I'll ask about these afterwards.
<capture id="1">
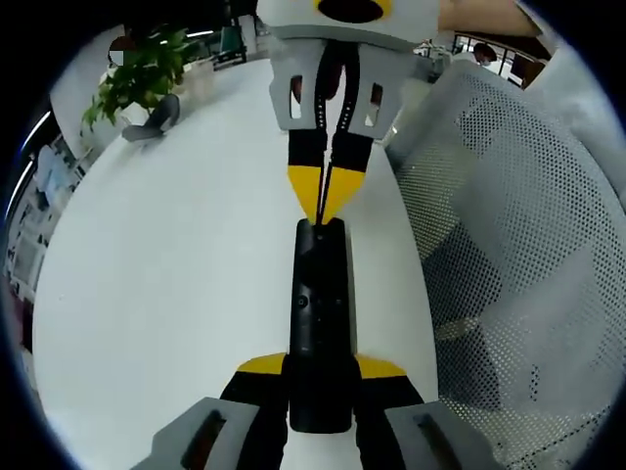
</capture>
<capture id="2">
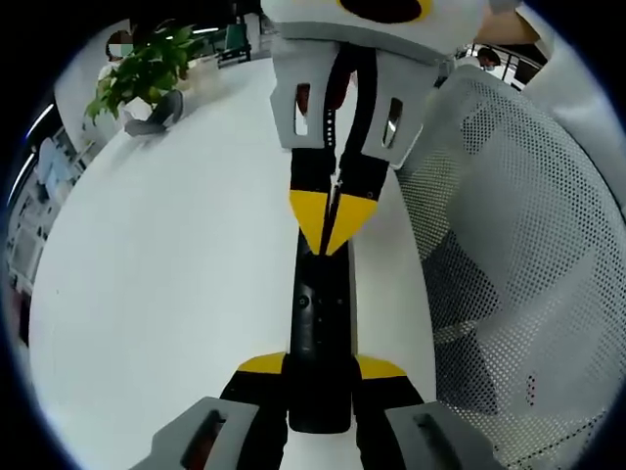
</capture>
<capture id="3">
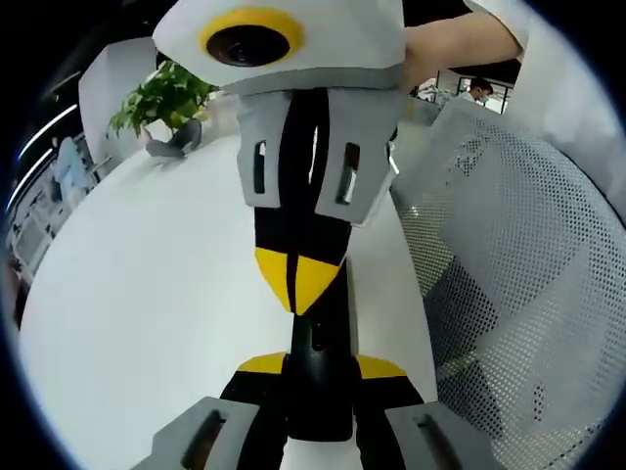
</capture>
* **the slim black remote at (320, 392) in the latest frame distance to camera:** 95 millimetres.
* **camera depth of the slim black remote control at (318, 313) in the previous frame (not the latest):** 123 millimetres.
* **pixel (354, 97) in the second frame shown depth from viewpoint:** 340 millimetres.
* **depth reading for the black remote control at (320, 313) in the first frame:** 120 millimetres.
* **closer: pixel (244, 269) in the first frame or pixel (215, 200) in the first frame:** Pixel (244, 269) in the first frame.
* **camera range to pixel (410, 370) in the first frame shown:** 120 millimetres.
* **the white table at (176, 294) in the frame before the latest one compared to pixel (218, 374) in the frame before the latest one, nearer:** Pixel (218, 374) in the frame before the latest one.
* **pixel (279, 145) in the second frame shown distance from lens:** 242 millimetres.
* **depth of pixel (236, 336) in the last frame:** 136 millimetres.
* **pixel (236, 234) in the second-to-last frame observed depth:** 175 millimetres.
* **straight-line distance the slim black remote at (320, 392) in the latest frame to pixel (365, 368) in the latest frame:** 32 millimetres.
